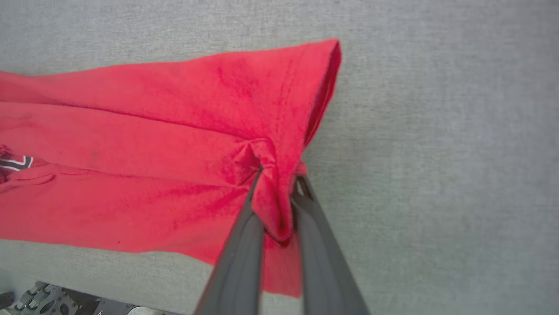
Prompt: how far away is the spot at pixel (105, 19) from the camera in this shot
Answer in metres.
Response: 0.160 m

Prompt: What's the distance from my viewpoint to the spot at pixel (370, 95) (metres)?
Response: 0.132 m

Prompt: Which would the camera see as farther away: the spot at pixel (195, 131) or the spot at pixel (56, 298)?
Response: the spot at pixel (56, 298)

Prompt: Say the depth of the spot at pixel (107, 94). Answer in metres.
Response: 0.147 m

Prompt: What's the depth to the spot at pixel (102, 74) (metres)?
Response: 0.150 m

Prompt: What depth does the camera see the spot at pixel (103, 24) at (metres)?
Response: 0.160 m

